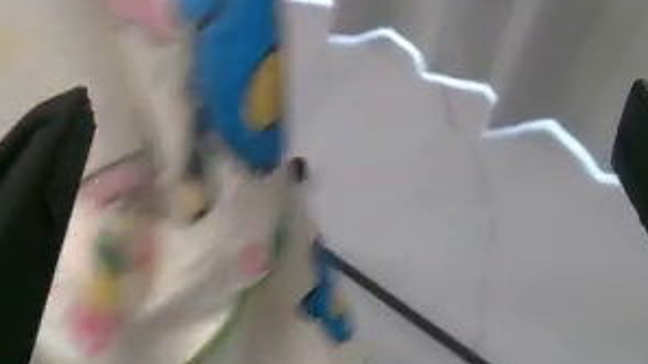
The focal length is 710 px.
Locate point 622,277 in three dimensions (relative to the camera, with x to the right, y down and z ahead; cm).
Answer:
(52.5, 16.6, 127.4)

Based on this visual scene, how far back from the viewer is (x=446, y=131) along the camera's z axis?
1.434m

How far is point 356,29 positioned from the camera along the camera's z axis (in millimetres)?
1563

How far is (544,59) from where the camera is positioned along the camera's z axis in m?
1.324

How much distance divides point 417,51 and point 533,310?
0.617 m

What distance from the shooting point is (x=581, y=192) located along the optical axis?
1366 mm

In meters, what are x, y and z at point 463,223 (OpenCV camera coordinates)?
(0.254, 0.072, 1.317)

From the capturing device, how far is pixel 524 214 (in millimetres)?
1336

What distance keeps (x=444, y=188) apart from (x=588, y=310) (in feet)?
1.076

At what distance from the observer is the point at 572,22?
4.082ft

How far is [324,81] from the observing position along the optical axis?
1492 millimetres

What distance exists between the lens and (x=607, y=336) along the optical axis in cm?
121.5

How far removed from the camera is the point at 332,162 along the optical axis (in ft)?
4.511

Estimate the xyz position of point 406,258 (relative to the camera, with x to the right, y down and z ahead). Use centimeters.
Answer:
(14.4, 13.1, 126.8)
